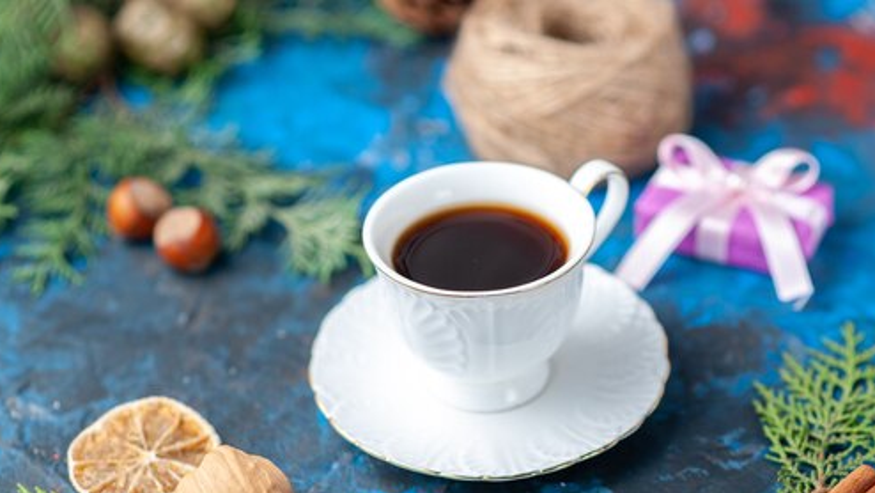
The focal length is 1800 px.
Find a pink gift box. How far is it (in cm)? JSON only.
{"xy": [739, 229], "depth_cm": 69.9}
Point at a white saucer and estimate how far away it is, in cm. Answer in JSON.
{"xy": [518, 435], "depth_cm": 61.6}
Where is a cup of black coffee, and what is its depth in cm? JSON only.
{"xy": [487, 270], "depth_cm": 61.6}
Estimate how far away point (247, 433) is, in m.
0.646
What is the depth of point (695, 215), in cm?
70.3
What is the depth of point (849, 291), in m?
0.694
